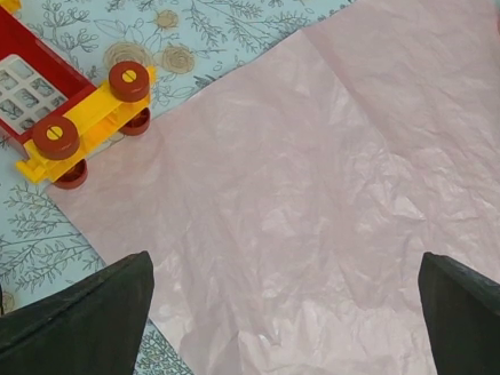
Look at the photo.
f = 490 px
<question>Relative to the gripper, is the paper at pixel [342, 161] on the left? Yes or no?</question>
<answer>No.</answer>
<question>how far is the paper in front of gripper along the direction its pointing</question>
<answer>About 23.6 cm.</answer>
